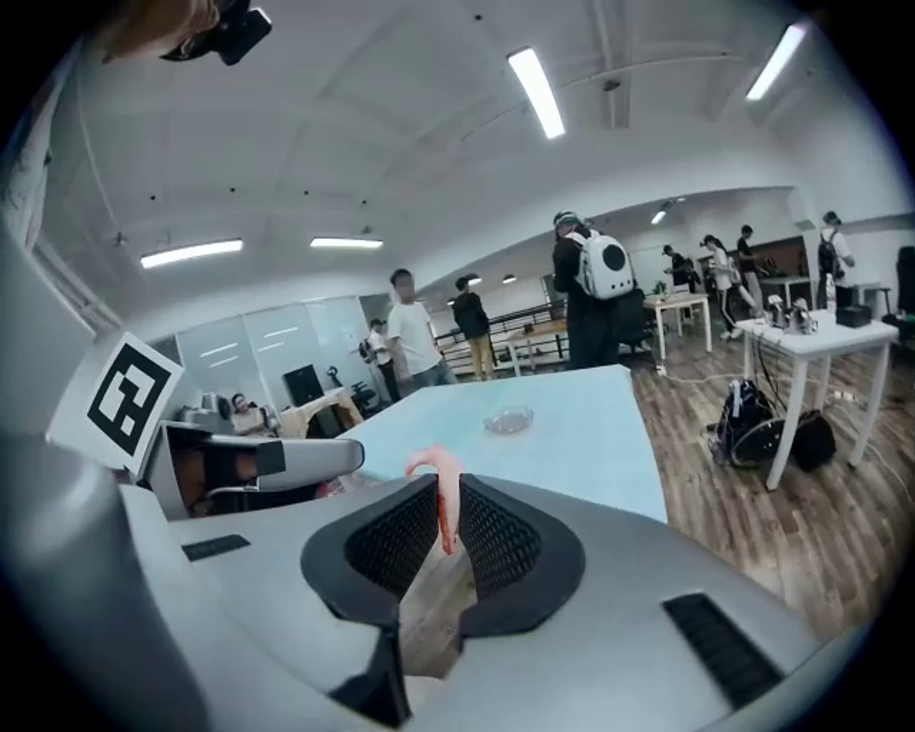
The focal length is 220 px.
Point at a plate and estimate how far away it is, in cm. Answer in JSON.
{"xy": [506, 419], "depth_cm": 67.8}
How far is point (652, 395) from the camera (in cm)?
173.6
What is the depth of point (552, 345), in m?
3.86
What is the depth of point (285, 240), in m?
2.71
